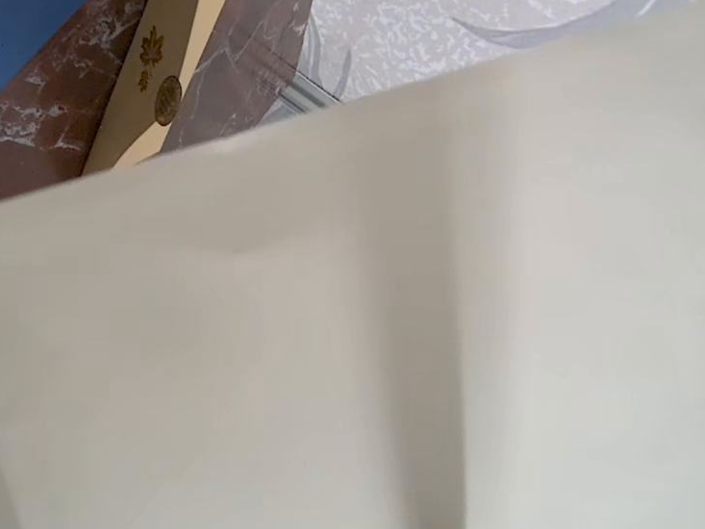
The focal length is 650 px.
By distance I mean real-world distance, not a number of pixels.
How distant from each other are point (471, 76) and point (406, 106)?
0.010 meters

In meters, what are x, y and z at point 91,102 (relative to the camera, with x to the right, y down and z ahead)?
(-0.150, -0.088, 0.348)

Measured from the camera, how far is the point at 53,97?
30.6 cm

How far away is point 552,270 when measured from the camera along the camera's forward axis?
0.100m

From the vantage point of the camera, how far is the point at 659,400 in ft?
0.375

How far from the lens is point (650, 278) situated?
109 millimetres

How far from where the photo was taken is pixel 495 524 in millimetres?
103

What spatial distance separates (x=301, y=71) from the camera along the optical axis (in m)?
0.849

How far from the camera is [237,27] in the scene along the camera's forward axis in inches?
19.84

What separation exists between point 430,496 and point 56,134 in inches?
12.14

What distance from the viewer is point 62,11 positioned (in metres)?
0.271

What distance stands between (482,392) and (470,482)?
12 millimetres

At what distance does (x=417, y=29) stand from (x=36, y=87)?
469 mm

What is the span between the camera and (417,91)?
86 millimetres

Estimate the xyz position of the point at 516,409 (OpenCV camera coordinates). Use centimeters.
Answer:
(2.2, 1.9, 10.2)

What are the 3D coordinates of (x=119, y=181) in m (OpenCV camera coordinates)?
(-0.028, -0.009, 0.073)
